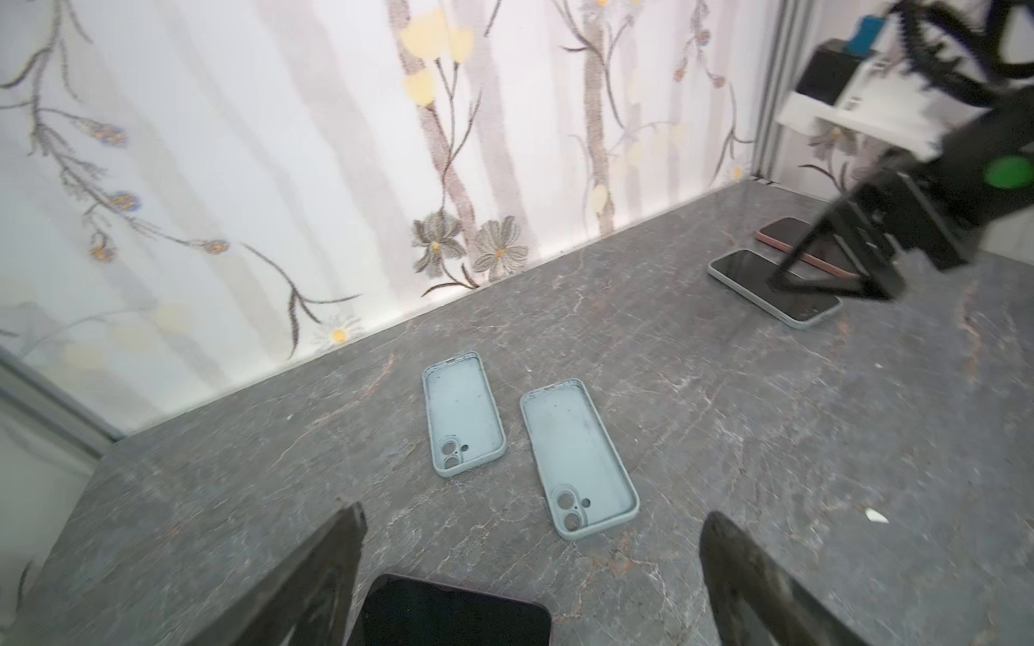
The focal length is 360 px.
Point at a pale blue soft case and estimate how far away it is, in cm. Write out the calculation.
Position in the image: (465, 427)
Opposite edges: (428, 423), (494, 403)
Apparent size = sqrt((494 - 428)^2 + (423 - 403)^2) = 69 px
Real size ≈ 7.7 cm
Depth = focal length * real size / apparent size = 360 * 7.7 / 69 = 40.2 cm
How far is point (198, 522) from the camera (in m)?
0.364
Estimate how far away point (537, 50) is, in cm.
50.9
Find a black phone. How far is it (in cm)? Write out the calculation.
Position in the image: (414, 613)
Opposite edges: (360, 610), (547, 610)
Apparent size = 547 - 360 = 187 px
Real size ≈ 14.4 cm
Depth = focal length * real size / apparent size = 360 * 14.4 / 187 = 27.7 cm
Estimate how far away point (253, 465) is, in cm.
40.5
